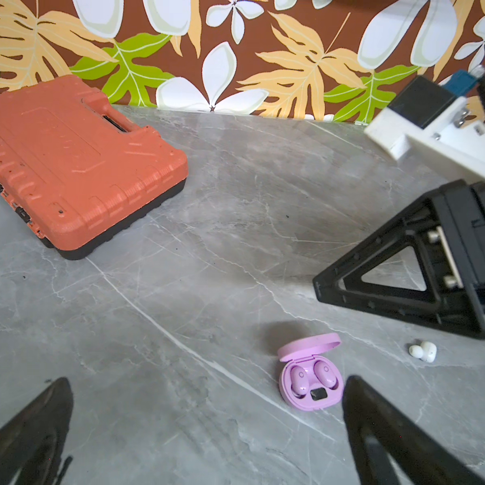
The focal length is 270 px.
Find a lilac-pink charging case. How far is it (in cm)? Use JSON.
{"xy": [301, 352], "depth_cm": 24.7}
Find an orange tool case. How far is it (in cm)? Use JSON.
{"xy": [83, 170], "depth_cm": 31.5}
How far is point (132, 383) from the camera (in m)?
0.24
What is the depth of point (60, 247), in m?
0.28
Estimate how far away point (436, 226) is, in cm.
13.3
